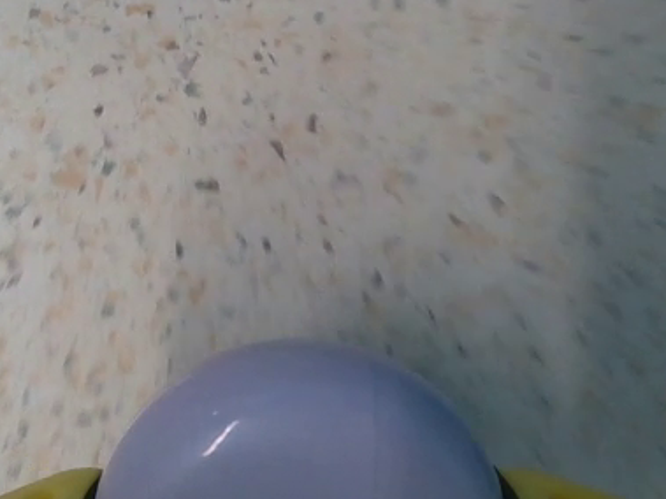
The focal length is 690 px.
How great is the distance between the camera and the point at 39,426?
0.122 metres

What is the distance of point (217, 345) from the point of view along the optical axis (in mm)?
126

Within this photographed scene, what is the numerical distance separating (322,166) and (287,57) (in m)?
0.020

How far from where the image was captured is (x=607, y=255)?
0.135 m

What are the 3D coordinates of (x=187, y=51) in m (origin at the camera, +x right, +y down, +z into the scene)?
(-0.026, -0.035, 0.120)

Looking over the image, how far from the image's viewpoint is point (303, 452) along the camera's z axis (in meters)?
0.072

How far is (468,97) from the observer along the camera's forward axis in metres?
0.128

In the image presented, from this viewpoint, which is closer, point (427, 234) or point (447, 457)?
point (447, 457)

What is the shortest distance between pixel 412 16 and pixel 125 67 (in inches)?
2.05

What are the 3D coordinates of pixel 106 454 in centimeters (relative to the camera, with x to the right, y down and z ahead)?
(-4.2, 3.8, 12.5)

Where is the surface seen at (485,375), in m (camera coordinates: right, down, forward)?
(0.029, 0.024, 0.134)

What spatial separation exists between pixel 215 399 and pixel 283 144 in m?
0.061

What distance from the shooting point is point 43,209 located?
119mm

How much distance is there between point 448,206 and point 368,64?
3.0 centimetres

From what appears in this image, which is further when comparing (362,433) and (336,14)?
(336,14)

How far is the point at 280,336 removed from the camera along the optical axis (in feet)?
0.418

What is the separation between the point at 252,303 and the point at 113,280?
25 millimetres

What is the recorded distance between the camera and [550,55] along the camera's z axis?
0.130 meters

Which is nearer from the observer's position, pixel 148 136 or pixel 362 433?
pixel 362 433

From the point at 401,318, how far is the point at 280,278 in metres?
0.024

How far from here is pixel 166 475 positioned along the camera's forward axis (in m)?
0.072
